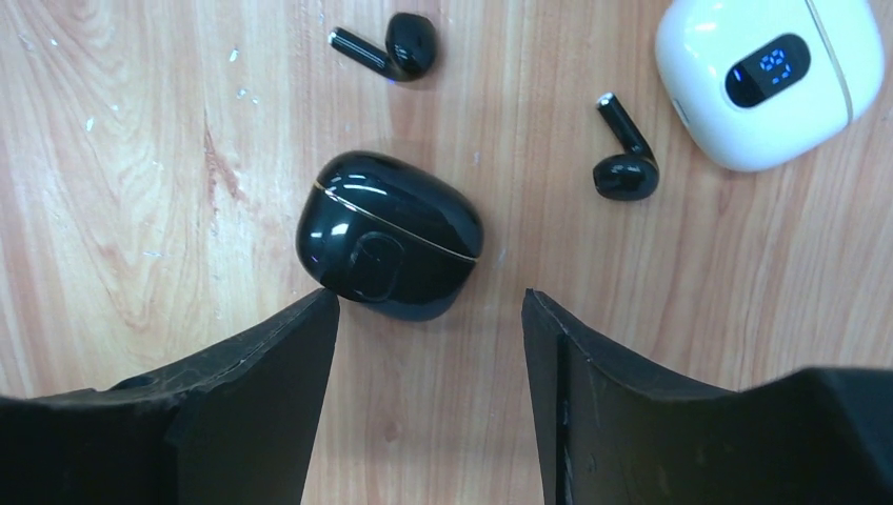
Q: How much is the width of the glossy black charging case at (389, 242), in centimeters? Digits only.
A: 5.2
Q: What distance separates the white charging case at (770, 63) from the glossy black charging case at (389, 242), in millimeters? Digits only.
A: 105
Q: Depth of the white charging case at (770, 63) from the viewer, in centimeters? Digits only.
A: 10.8
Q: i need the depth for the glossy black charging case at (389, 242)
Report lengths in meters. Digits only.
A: 0.128
